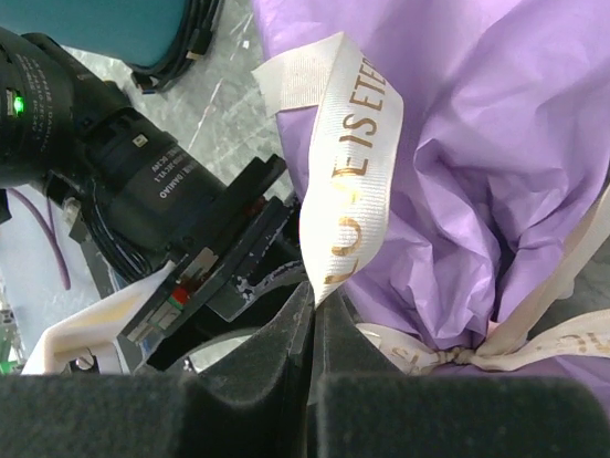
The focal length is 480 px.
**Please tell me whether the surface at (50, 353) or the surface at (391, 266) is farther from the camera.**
the surface at (391, 266)

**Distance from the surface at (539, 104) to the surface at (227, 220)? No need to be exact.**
5 in

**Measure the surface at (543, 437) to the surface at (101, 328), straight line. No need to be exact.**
7 in

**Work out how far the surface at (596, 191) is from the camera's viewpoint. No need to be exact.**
7 in

